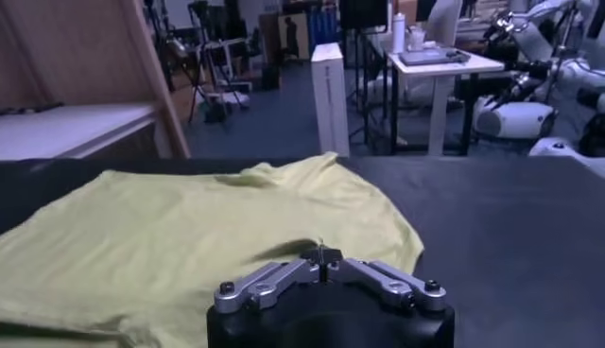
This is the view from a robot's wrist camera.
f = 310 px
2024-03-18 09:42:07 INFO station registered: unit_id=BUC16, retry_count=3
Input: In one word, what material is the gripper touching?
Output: Fabric
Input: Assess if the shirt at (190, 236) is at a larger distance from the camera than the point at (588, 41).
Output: no
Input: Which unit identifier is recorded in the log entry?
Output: BUC16
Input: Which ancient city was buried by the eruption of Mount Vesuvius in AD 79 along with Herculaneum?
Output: Pompeii
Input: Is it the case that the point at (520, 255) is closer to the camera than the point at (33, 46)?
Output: yes
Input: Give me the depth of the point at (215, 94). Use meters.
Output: About 4.46 metres from the camera.
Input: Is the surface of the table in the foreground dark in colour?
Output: Yes, it is dark
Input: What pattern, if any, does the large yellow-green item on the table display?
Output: None; plain with creases
